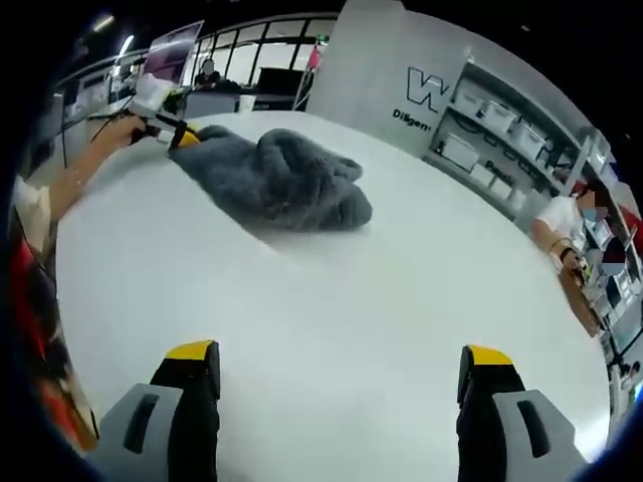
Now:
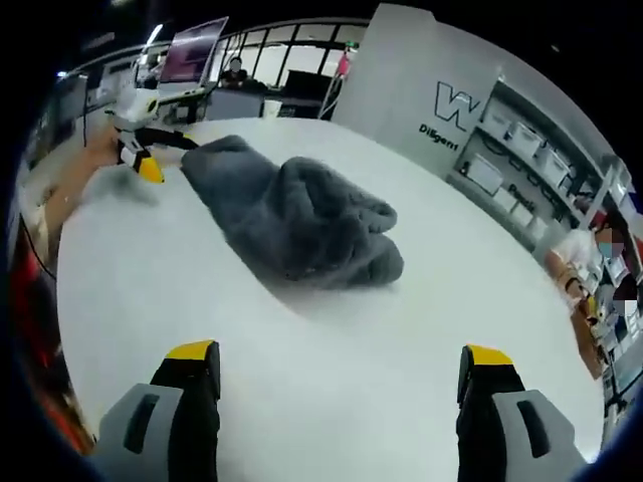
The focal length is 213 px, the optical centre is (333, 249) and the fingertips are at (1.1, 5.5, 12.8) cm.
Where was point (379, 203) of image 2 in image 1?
[347, 160]
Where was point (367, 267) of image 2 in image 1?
[337, 207]
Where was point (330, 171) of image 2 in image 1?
[301, 137]
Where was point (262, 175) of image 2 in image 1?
[243, 150]
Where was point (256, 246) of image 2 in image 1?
[240, 200]
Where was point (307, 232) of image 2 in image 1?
[283, 183]
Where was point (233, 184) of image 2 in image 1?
[217, 160]
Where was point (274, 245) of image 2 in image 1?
[256, 196]
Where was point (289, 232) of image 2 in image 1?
[268, 184]
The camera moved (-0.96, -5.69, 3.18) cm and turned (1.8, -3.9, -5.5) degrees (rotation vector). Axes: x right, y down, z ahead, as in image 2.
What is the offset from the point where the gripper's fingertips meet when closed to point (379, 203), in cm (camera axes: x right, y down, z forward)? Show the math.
Same point in image 1: (347, 160)
Lens distortion: too large to triangulate
Depth ≈ 24.9 cm
Right of the camera ≈ 5.6 cm
Down from the camera ≈ -5.6 cm
Offset = (right, down, depth) - fingertips = (5.6, -5.6, 24.9) - (1.1, 5.5, 12.8) = (4.5, -11.1, 12.1) cm
Between the fingers? no
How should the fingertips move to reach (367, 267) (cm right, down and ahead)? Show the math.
Same point in image 1: (337, 207)
Lens distortion: small
Corrected for the turn = (337, 207) rotated by (-1.8, 3.9, 5.5) degrees = (355, 215)
Shift in y = 215 - 267 = -52 px
Pixels from centre = 215 - 249 = -34 px
Depth = (focal length · move down - pixels from centre · move ahead) / shift = (213 · (-5.69) - (-34) · 3.18) / (-52) = (-1211.97 - (-108.12)) / (-52) = -1103.85 / (-52) = 21.2 cm
Right of the camera = (x - centre x) · depth / focal length = (367 - 333) · 21.2 / 213 = 3.4 cm
Down from the camera = (y - centre y) · depth / focal length = (267 - 249) · 21.2 / 213 = 1.8 cm
Offset = (right, down, depth) - fingertips = (3.4, 1.8, 21.2) - (1.1, 5.5, 12.8) = (2.3, -3.7, 8.4) cm
Between the fingers? no
